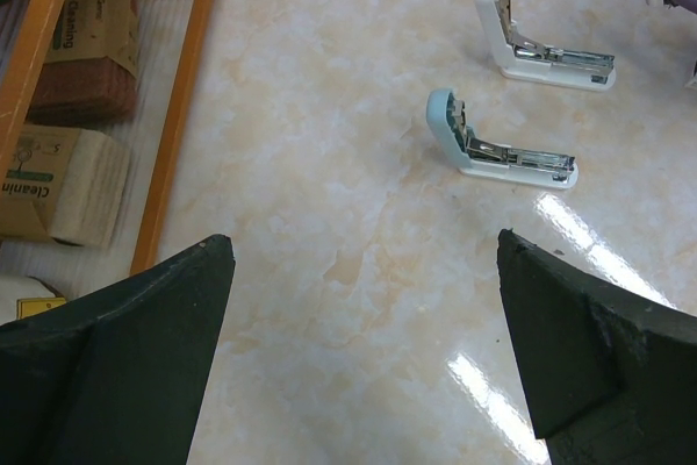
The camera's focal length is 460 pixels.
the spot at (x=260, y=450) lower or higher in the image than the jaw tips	lower
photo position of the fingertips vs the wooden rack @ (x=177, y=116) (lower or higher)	lower
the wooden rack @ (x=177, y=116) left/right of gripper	left
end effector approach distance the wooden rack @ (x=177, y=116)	25.9 cm
